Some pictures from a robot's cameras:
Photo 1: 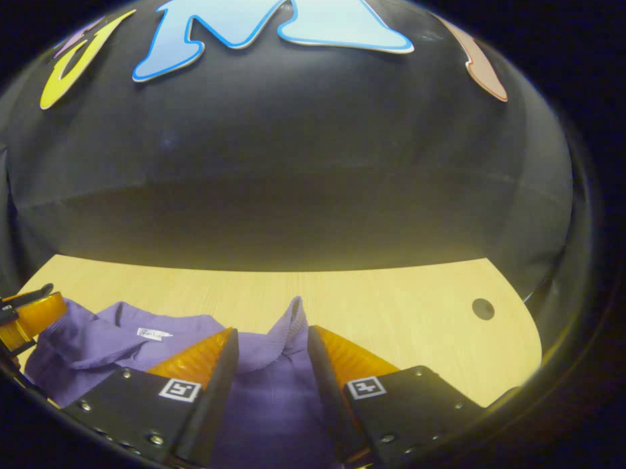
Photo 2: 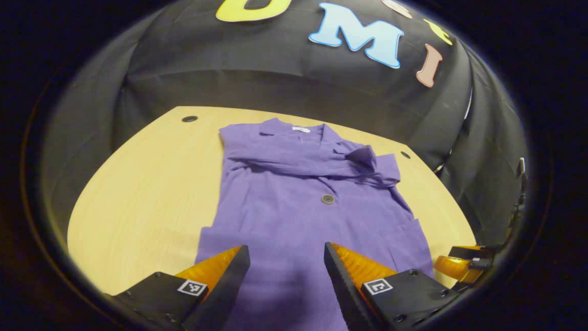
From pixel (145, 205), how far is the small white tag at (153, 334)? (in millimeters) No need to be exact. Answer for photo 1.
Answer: 202
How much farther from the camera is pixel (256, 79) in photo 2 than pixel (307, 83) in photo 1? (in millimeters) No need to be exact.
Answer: 361
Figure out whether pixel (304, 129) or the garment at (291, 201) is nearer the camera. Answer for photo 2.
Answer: garment at (291, 201)
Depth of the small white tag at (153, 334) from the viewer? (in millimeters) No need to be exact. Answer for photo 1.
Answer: 179
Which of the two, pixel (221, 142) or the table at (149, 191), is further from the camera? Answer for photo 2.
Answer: pixel (221, 142)
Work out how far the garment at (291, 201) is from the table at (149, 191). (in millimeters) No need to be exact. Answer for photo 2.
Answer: 259
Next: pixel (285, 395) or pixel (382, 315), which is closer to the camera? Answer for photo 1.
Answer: pixel (285, 395)
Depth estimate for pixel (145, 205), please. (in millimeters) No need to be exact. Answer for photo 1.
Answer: 234
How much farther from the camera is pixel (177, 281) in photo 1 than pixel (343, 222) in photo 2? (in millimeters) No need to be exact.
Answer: 38
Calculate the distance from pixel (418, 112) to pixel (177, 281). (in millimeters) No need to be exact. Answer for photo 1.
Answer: 428
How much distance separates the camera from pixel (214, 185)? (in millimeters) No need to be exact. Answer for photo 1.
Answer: 232
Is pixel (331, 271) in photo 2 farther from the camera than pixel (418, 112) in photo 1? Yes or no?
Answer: no
